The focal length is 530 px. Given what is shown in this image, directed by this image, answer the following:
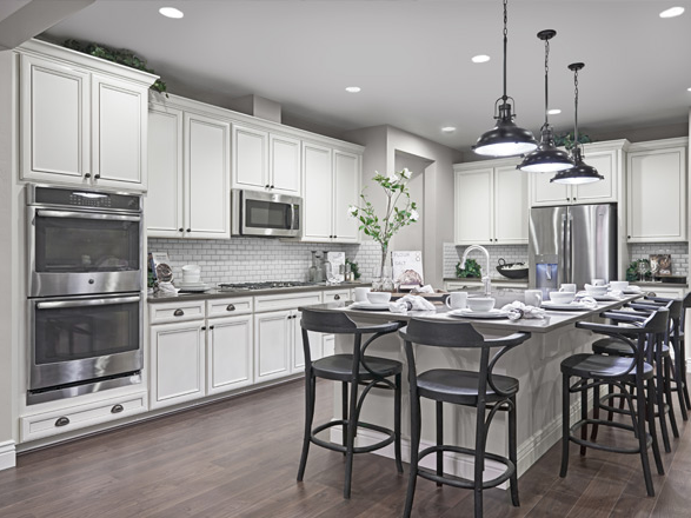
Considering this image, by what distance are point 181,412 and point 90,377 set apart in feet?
2.88

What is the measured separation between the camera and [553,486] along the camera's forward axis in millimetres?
2807

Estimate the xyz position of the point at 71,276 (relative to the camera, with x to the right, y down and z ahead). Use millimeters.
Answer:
(-1799, 112, 3489)

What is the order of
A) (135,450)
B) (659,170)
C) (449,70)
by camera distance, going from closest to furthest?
(135,450) < (449,70) < (659,170)

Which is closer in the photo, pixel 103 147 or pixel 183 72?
pixel 103 147

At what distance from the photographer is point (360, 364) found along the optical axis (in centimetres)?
293

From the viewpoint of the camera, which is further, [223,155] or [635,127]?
[635,127]

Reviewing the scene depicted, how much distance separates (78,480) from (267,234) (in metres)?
2.88

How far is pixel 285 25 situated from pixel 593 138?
4859 millimetres

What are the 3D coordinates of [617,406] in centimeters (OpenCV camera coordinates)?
(221, 120, 428)

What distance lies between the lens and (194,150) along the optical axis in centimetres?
467

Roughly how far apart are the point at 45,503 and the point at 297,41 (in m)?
3.38

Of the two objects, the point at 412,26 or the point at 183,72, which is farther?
the point at 183,72

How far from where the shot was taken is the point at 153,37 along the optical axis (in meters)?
3.95

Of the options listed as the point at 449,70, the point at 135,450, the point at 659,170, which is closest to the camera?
the point at 135,450

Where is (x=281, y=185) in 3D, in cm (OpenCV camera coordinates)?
(-66, -76, 550)

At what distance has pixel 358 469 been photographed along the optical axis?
3.07m

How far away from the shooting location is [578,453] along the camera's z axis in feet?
10.8

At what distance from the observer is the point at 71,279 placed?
3.49 meters

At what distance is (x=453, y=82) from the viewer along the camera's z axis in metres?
4.94

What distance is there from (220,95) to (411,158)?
2945 millimetres

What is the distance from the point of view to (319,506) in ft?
8.53

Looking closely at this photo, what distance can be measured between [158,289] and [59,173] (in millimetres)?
1260
